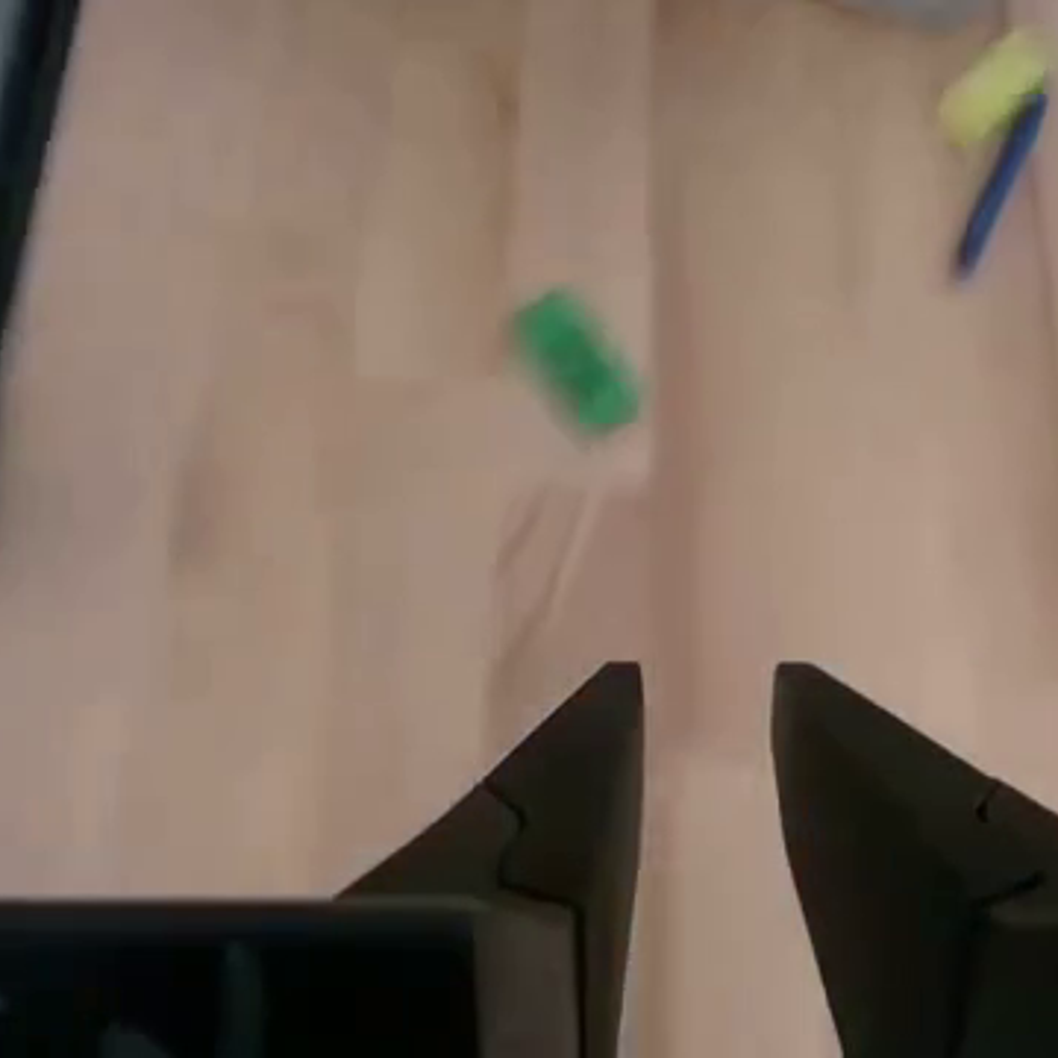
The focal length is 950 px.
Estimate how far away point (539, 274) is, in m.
0.305
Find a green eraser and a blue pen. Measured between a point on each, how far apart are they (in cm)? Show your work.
Green eraser: at (574, 362), depth ≈ 29.4 cm
Blue pen: at (1027, 127), depth ≈ 33.8 cm
Gap across the image ≈ 18.4 cm
Depth gap = 33.8 - 29.4 = 4.4 cm
Total distance = sqrt(gap across the image^2 + depth gap^2) = sqrt(18.4^2 + 4.4^2) = 18.9 cm
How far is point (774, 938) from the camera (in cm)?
25.2
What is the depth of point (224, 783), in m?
0.251
